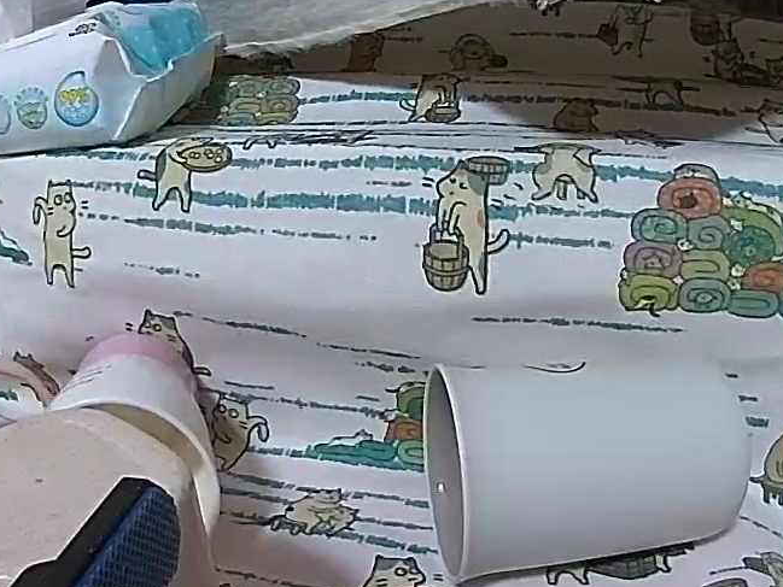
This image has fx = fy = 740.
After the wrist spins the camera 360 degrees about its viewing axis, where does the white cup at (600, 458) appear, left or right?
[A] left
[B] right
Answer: [B]
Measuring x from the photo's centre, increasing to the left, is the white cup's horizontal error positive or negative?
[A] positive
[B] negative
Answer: [B]
